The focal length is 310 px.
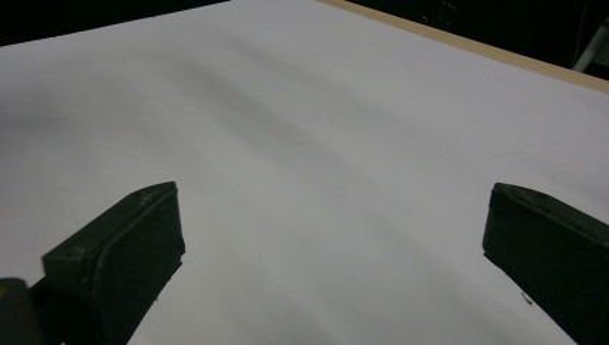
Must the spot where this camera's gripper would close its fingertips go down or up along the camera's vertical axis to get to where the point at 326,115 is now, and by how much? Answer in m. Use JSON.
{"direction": "up", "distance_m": 0.055}

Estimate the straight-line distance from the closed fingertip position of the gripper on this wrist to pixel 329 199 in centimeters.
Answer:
9.1

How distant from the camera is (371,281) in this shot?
162 millimetres

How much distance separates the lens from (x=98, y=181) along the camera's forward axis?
21.2cm

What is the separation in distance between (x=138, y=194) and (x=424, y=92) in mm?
288

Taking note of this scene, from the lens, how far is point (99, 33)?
16.09 inches

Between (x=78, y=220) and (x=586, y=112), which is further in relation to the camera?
(x=586, y=112)

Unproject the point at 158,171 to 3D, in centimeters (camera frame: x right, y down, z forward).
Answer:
(-10.3, 0.0, 22.0)

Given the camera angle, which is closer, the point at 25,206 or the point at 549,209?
the point at 549,209

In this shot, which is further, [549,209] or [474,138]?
[474,138]

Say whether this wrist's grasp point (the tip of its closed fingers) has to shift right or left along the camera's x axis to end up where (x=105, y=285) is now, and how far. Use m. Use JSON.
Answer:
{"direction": "left", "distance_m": 0.045}

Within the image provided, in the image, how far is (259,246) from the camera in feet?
0.58

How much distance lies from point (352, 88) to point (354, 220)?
0.16m

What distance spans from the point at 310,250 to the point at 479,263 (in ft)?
0.30

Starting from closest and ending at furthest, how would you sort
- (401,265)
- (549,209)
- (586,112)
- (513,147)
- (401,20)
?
(549,209) → (401,265) → (513,147) → (586,112) → (401,20)

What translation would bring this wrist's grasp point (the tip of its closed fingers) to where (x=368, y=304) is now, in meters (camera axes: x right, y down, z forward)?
(0.023, 0.059, 0.041)

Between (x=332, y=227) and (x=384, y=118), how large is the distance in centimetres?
12.7

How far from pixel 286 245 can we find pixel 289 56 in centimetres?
25.3

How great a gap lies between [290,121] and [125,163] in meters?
0.13

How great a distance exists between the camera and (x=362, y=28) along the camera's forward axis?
0.43 m

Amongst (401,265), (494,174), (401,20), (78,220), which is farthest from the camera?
(401,20)

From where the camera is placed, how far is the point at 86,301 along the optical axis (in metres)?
0.05

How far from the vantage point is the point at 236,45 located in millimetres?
384

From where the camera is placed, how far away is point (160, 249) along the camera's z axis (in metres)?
0.07

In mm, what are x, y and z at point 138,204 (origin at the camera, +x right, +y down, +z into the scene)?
(-38, 8, 72)

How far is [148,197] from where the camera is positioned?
0.07 metres

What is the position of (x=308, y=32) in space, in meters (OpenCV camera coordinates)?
(0.006, -0.185, 0.414)
